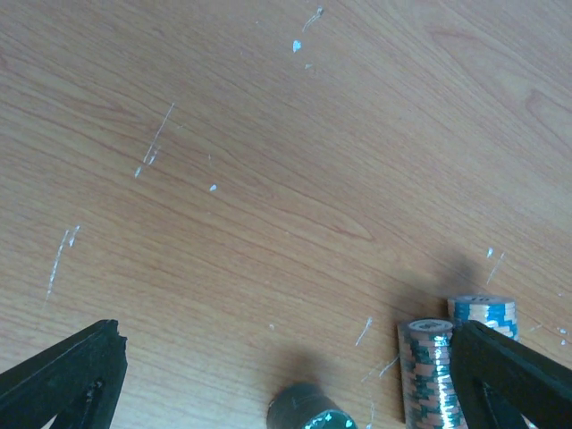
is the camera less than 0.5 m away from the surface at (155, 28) yes
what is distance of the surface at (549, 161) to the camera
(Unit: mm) 296 mm
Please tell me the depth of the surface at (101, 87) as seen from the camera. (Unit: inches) 7.1 in
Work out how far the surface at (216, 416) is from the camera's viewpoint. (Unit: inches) 7.3 in
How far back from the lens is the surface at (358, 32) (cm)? 24.0 cm
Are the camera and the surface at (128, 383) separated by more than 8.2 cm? yes
